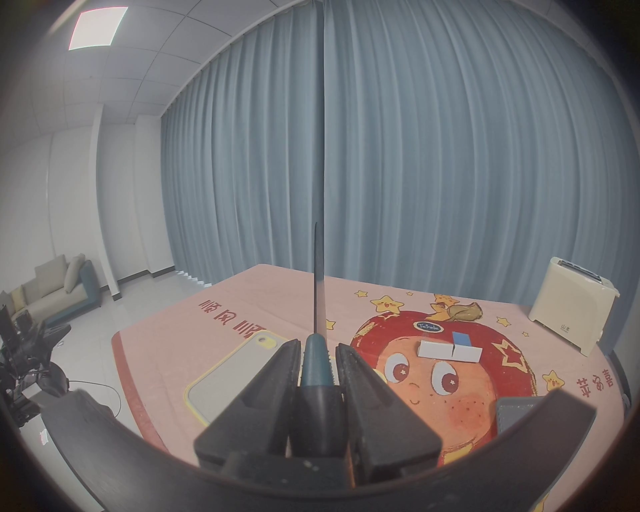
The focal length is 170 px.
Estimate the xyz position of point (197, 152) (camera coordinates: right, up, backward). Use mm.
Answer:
(-1303, 1110, -1435)

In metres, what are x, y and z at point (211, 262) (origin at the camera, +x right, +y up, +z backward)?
(-1.276, -0.076, -1.837)

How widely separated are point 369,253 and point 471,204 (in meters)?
0.603

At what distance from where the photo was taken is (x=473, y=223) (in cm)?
66.7

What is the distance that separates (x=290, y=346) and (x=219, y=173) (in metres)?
1.769

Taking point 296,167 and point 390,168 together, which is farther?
point 296,167

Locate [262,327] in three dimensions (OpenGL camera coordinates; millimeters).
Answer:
(-121, -152, -342)

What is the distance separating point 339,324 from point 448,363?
0.222 metres

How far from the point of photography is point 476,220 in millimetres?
655

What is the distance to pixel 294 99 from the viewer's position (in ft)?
2.859

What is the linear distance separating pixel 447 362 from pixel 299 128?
1.254 m

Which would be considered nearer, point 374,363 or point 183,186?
point 374,363

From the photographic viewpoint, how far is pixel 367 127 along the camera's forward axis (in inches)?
30.57

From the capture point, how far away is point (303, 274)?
0.605 metres

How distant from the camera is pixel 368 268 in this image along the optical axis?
102.0 cm

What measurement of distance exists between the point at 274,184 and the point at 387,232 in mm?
818

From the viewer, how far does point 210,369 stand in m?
0.226

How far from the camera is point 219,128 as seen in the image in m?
1.216

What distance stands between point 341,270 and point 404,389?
897mm

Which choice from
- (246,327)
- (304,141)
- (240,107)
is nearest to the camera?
(246,327)

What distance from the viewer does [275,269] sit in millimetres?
650

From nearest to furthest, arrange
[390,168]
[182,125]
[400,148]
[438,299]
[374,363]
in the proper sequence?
[374,363] → [438,299] → [400,148] → [390,168] → [182,125]

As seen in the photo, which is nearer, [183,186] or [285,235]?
[285,235]
